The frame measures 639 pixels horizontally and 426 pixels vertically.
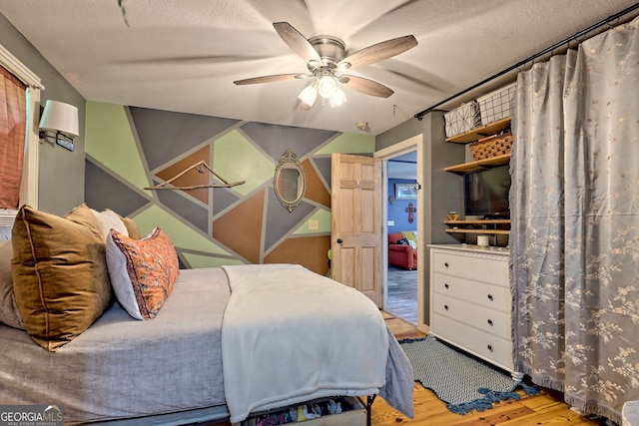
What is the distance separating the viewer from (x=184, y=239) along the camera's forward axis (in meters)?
3.34

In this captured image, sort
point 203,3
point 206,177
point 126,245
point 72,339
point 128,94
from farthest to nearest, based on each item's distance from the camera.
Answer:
1. point 206,177
2. point 128,94
3. point 203,3
4. point 126,245
5. point 72,339

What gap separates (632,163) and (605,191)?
0.61 feet

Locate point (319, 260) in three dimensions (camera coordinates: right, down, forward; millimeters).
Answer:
(-6, 620, 3916)

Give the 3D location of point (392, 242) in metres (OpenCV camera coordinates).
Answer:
(1.92, 0.78, 7.92)

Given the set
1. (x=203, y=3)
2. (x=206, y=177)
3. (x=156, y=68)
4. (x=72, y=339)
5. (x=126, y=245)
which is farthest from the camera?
(x=206, y=177)

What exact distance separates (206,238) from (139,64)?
1810 millimetres

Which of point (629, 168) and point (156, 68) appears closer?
point (629, 168)

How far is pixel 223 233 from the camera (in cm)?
348

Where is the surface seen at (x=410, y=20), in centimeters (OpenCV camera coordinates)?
(55, -115, 181)

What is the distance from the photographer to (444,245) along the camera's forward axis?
9.50 ft

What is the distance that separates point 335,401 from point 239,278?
3.31ft

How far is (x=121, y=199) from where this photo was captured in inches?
125

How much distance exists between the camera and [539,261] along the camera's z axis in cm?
205

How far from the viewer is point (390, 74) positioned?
8.05 feet

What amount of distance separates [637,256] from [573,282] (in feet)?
1.11

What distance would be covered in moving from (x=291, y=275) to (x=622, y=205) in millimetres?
2001

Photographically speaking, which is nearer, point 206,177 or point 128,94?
point 128,94

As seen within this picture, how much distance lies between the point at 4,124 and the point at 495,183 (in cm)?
353

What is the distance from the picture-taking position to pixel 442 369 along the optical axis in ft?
7.80

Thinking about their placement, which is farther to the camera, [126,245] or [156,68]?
[156,68]

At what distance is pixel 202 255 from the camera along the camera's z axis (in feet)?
11.1

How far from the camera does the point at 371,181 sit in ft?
13.1
